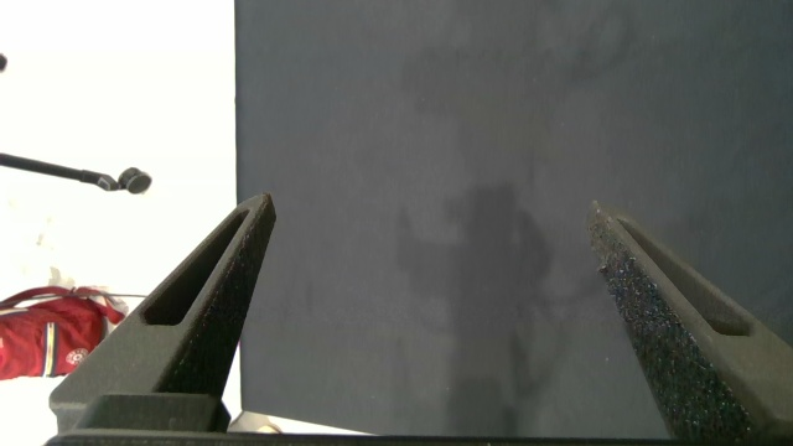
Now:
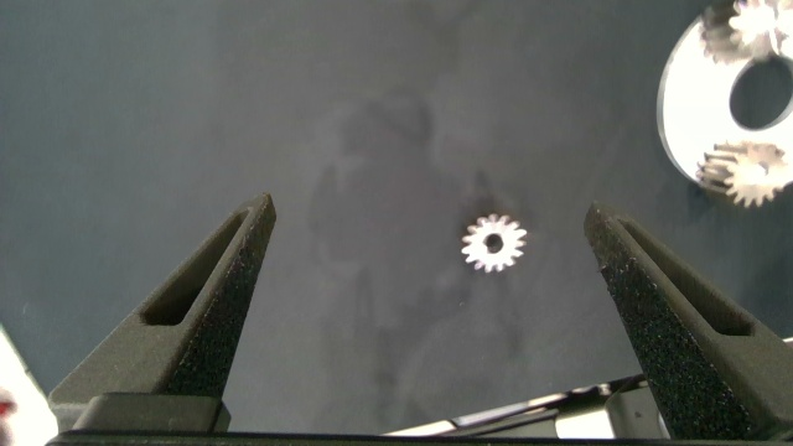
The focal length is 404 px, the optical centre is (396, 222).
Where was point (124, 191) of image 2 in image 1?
[365, 172]
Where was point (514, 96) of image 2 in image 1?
[718, 193]
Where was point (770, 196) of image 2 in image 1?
out of view
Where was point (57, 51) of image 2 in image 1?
[367, 63]
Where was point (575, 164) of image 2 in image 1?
[760, 270]
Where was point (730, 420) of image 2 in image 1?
on the gripper
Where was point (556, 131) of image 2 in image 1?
[750, 235]
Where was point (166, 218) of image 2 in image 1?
[387, 202]
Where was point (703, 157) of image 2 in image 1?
out of view
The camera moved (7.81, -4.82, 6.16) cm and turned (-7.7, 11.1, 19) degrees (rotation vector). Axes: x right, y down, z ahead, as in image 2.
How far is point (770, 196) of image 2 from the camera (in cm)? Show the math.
Match in image 1: out of view, so can't triangulate
Depth by eye ≈ 26.8 cm
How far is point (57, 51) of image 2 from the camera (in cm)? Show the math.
Match in image 1: (367, 63)
Lens distortion: small
Corrected for the turn = (367, 63) rotated by (7.7, -11.1, -19) degrees = (216, 22)
Disparity in x = 216 − 57 = 159 px
Pixels from centre = 216 − 396 = -180 px
Depth = (focal length × move right − pixels from centre × move ahead) ÷ disparity = (404 × 7.81 − (-180) × 6.16) ÷ 159 = (3155.24 − (-1108.8)) ÷ 159 = 4264.04 ÷ 159 = 26.8 cm
